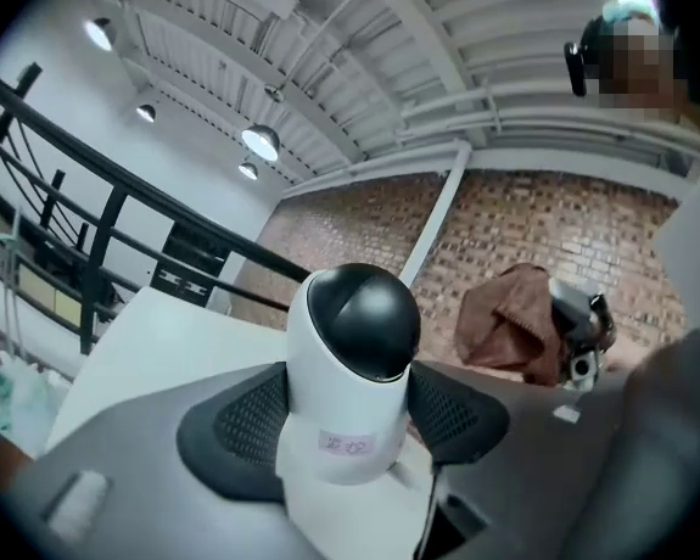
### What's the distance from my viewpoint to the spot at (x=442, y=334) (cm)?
100.7 cm

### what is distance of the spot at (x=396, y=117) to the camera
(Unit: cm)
143.6 cm

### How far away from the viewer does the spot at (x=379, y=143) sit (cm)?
224.2 cm

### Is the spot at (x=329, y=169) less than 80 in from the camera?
No

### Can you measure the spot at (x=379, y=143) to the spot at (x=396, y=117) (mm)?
877 mm

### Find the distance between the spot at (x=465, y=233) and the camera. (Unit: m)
1.126 m

